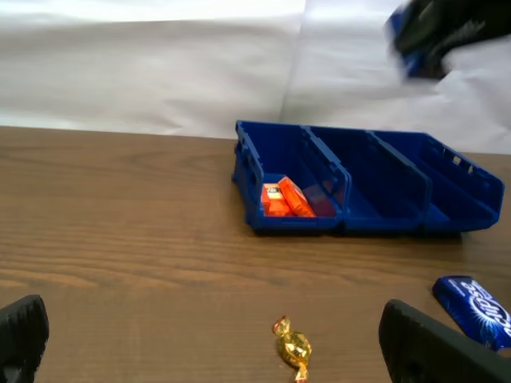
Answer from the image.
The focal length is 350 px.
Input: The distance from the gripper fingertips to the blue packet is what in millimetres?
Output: 324 mm, roughly.
